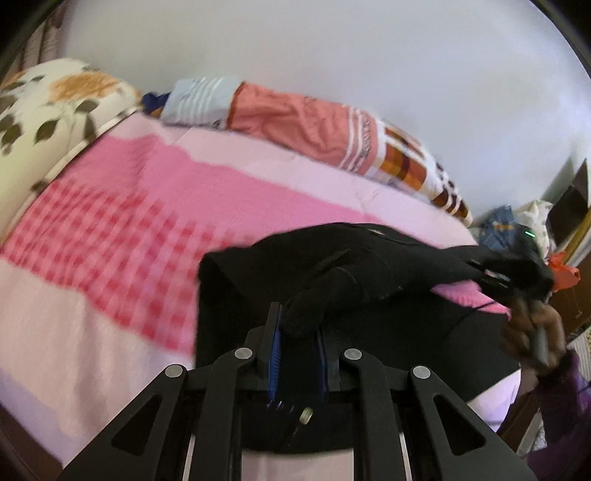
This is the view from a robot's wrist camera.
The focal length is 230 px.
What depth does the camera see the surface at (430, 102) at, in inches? 19.6 inches
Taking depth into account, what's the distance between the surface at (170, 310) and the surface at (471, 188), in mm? 1089 millimetres
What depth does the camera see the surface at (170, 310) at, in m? 0.194 metres
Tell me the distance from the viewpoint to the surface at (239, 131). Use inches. 17.7 inches
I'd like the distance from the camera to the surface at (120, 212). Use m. 0.229 metres
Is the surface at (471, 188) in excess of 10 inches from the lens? yes
